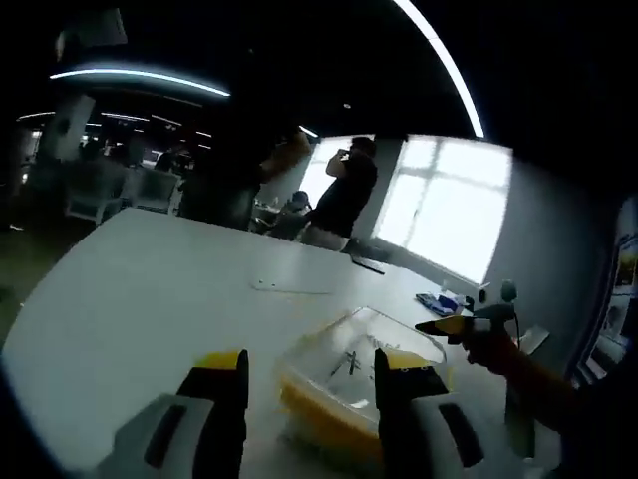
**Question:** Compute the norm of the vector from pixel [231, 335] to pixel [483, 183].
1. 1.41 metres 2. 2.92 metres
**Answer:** 2. 2.92 metres

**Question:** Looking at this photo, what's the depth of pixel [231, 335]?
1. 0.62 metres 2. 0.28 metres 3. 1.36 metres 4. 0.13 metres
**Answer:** 2. 0.28 metres

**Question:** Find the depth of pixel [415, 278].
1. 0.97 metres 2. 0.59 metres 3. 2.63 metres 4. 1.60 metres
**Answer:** 4. 1.60 metres

